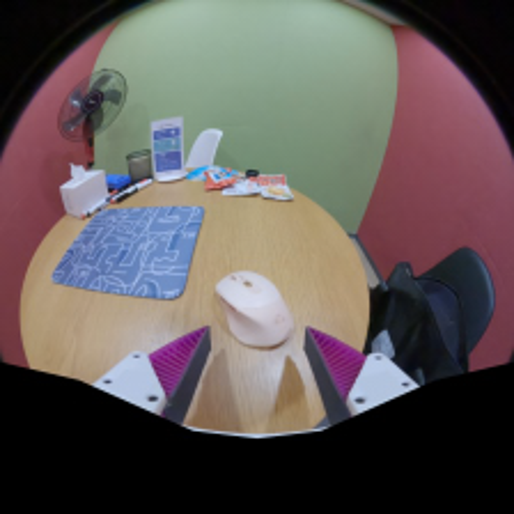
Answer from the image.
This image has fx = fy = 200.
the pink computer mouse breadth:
6.9 cm
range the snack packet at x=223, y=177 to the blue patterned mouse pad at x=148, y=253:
31.1 cm
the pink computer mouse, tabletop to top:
4.1 cm
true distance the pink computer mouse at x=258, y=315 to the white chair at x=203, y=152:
96.6 cm
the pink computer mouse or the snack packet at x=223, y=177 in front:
the pink computer mouse
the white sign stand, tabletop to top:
18.3 cm
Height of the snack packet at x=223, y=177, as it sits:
3.5 cm
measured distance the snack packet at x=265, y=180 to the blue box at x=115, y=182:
45.6 cm
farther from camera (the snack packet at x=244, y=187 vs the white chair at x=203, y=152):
the white chair
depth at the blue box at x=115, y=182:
45.0 cm
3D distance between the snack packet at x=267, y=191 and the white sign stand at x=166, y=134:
34.7 cm
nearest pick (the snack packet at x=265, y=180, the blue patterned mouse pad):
the blue patterned mouse pad
